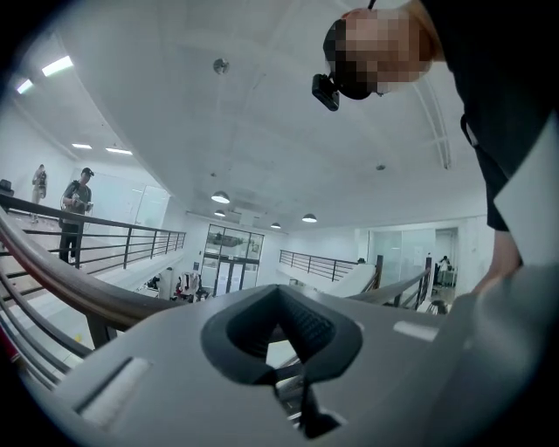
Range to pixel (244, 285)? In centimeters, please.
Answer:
Its depth is about 728.9 cm.
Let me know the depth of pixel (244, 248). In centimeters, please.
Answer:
The depth is 748.0 cm.
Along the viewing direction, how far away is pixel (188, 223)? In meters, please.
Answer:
Close to 5.916 m.
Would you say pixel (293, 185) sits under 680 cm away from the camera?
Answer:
Yes.
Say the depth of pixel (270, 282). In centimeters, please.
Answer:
Maybe 765.0 cm.
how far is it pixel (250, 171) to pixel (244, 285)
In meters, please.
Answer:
I'd say 6.356 m.
